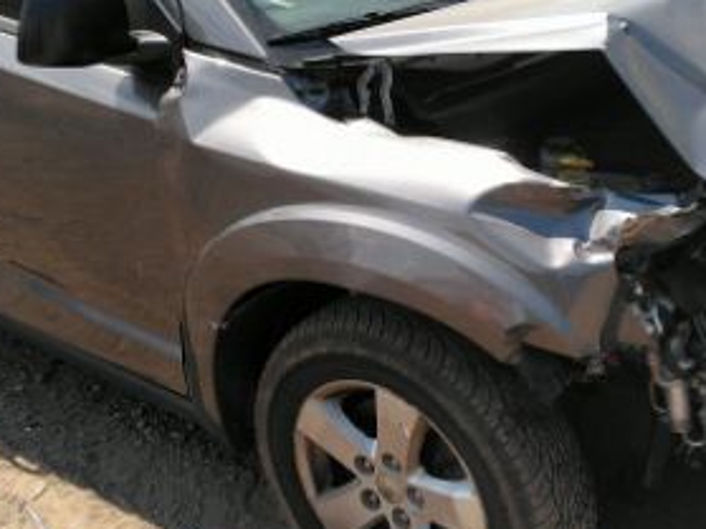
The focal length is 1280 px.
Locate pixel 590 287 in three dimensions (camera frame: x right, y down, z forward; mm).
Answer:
(414, 39, 2219)

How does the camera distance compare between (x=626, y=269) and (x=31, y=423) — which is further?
(x=31, y=423)

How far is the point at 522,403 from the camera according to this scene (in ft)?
8.00

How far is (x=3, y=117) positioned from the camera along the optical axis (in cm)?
310

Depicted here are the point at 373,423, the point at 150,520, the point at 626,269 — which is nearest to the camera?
the point at 626,269

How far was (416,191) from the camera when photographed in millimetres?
2401

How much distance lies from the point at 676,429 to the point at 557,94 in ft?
3.18

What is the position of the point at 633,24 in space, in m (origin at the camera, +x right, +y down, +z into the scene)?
(0.53, -0.46, 2.39)

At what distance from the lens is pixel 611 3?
8.25ft

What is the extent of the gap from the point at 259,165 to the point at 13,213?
0.90m

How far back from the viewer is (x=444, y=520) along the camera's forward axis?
2616 millimetres

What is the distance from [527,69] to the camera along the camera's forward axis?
2937mm

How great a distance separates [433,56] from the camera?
8.43ft

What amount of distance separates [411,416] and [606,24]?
86 centimetres

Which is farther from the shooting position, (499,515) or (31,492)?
(31,492)

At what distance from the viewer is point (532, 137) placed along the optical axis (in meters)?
2.91

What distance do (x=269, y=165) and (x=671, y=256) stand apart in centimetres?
82

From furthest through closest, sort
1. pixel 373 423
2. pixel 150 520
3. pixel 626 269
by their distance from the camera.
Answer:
pixel 150 520 → pixel 373 423 → pixel 626 269

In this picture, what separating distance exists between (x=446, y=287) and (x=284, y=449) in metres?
0.72

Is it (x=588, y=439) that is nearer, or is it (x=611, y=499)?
(x=588, y=439)

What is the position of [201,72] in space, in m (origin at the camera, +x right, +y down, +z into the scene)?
(-0.33, -0.42, 2.74)

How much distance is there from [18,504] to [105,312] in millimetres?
637

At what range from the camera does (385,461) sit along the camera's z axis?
2660 mm
